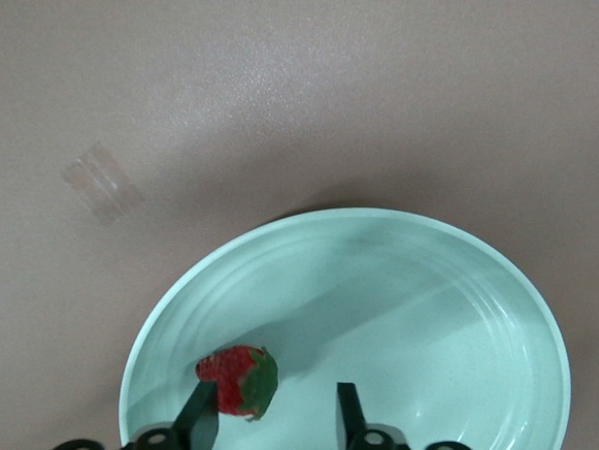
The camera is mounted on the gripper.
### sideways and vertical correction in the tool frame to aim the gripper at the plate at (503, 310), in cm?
right by 10.0cm, up by 3.5cm

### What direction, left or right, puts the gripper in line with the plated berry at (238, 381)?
left

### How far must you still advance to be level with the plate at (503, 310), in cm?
1.6cm

